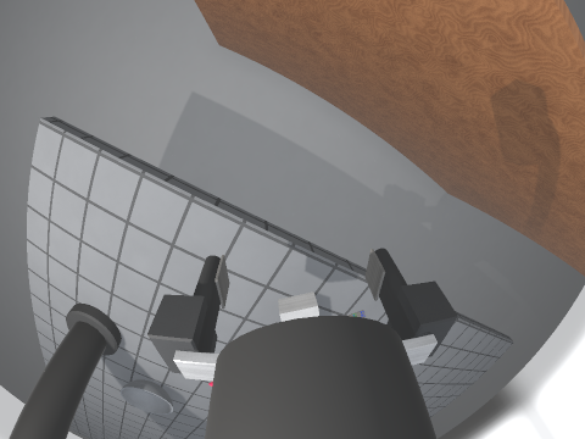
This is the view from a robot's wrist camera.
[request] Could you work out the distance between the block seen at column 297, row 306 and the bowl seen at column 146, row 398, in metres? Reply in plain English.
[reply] Just about 0.358m.
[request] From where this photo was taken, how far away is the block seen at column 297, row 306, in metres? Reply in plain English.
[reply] 0.262m or so.
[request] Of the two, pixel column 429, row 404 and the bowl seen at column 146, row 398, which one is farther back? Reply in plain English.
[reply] I'd go with pixel column 429, row 404.
